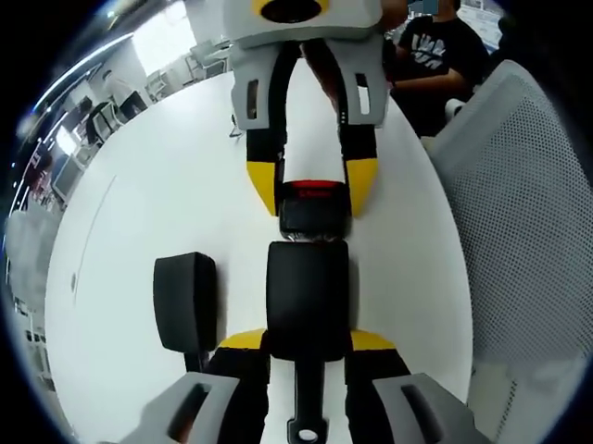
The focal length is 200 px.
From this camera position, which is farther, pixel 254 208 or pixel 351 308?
pixel 254 208

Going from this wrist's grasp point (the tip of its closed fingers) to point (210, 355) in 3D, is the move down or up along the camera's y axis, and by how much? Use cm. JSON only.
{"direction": "down", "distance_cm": 3.0}

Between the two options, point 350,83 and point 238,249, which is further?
point 238,249

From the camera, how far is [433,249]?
0.448 ft

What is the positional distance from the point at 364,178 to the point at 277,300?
9.2 cm

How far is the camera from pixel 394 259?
0.447 ft

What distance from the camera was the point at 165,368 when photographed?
0.107 metres

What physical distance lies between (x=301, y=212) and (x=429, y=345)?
0.137 meters

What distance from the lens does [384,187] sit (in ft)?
0.539

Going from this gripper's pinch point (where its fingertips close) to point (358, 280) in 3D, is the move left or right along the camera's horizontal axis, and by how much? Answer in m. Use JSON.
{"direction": "right", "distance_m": 0.033}

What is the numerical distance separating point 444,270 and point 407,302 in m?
0.044

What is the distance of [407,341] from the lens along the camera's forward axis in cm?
11.0

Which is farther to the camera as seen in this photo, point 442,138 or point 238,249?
point 442,138

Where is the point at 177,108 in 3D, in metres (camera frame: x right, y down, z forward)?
(-0.295, -0.291, 0.306)

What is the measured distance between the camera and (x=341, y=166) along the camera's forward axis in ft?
0.580

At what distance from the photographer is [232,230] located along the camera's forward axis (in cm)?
15.6

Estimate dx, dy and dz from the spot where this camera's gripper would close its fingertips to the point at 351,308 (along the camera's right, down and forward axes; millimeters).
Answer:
(27, -9, 9)

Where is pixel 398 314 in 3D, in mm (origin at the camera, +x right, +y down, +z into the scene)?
(65, 55, 119)

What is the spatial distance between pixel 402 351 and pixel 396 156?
0.182 m

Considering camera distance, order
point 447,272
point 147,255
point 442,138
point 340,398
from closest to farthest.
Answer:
point 340,398 < point 447,272 < point 147,255 < point 442,138

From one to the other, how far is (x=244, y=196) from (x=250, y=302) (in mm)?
93

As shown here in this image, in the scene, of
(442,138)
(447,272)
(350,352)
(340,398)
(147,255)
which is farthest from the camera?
(442,138)

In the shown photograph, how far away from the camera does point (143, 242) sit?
16.0 centimetres

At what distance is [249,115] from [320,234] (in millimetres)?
95

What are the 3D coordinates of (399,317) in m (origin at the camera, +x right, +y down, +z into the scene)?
(0.065, 0.058, 0.118)

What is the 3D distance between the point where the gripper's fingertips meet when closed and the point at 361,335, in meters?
0.037

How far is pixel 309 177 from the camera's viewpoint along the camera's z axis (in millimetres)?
173
